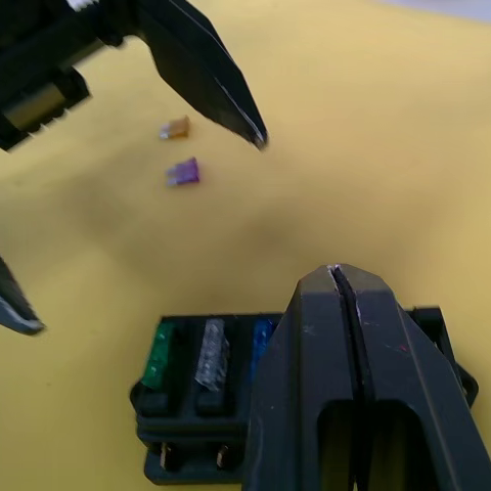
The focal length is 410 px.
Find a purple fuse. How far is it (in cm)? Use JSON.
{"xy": [183, 173], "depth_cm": 22.0}
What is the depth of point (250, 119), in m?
0.117
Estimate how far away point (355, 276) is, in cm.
8.7
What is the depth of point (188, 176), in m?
0.217
